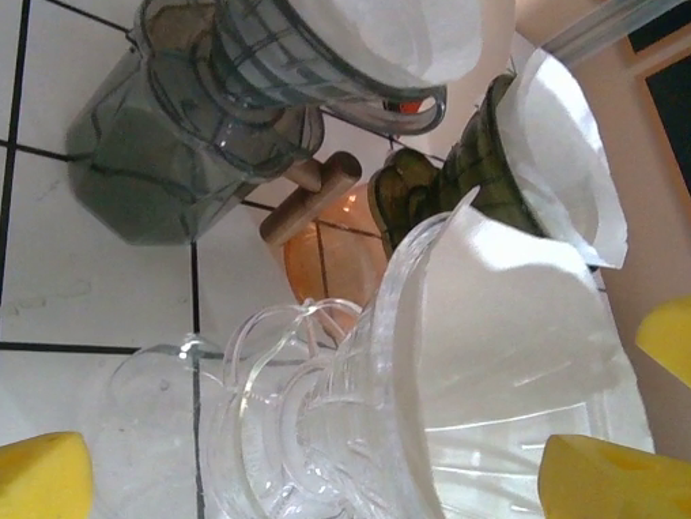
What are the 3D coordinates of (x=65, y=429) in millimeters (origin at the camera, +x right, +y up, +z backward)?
(-125, -76, -231)

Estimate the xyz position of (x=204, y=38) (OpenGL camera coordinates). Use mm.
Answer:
(-60, 93, -224)

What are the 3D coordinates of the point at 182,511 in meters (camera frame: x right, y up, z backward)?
(-0.079, -0.123, -0.255)

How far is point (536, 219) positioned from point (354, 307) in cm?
15.7

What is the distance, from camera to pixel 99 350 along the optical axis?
0.25 meters

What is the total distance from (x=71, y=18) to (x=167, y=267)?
0.16 meters

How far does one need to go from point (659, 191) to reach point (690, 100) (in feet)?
0.41

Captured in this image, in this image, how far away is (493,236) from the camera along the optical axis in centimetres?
13.8

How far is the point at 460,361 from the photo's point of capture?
0.17m

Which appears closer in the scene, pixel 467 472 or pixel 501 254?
pixel 501 254

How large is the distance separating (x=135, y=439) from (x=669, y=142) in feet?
2.55

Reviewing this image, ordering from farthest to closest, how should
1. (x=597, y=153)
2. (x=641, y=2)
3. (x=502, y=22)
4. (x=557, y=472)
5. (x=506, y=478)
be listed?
(x=641, y=2), (x=502, y=22), (x=597, y=153), (x=506, y=478), (x=557, y=472)

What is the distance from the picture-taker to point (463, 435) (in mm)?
177

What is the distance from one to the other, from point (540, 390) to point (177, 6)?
20.4 centimetres

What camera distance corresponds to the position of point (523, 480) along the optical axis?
0.17m

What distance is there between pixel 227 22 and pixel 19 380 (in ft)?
0.57

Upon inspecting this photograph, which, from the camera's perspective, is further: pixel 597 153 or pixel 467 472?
pixel 597 153

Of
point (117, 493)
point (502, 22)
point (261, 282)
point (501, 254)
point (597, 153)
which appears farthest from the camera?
point (502, 22)

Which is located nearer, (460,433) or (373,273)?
(460,433)

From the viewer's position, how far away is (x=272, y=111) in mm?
243

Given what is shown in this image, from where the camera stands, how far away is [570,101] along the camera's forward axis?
283 mm

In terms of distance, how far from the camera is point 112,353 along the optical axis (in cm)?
25.6

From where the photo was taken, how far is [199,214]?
0.26 meters
